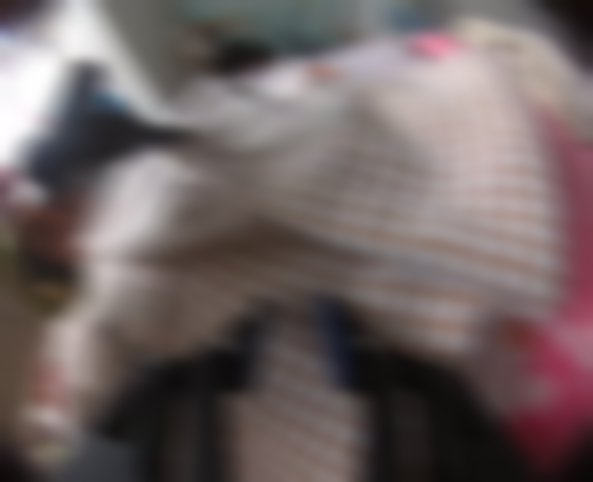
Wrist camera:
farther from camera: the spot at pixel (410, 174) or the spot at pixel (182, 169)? spot at pixel (182, 169)
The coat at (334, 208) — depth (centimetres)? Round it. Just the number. 12
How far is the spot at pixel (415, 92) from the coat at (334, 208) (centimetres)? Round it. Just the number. 12
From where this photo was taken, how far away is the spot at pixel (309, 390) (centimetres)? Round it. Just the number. 9
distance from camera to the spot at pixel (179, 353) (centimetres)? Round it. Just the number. 12
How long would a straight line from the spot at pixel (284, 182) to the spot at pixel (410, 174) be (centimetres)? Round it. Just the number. 7
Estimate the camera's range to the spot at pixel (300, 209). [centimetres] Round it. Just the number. 13
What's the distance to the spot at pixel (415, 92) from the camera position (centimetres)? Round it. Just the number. 13
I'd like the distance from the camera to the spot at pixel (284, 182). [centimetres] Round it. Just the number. 14
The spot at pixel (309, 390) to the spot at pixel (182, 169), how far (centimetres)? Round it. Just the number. 21
